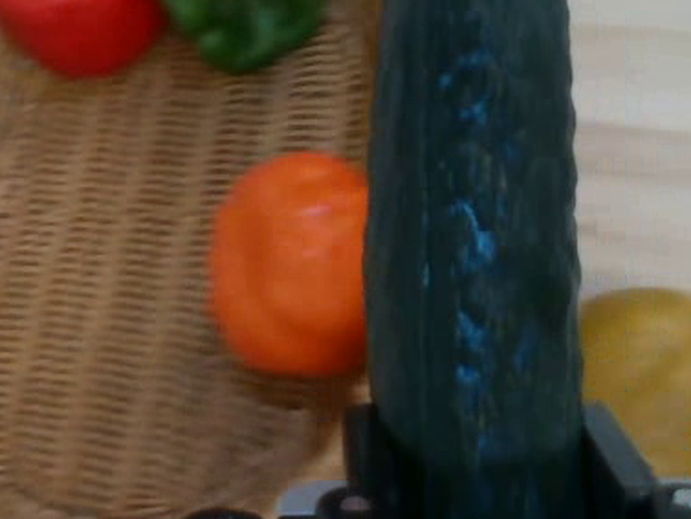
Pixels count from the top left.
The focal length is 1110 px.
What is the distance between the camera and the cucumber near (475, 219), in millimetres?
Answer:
159 millimetres
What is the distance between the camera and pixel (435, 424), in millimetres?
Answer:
155 millimetres
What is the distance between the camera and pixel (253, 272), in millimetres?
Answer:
394 millimetres
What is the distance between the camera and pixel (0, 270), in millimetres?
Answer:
489 millimetres
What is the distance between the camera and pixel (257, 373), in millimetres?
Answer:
446 millimetres
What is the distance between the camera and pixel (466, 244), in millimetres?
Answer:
159 millimetres
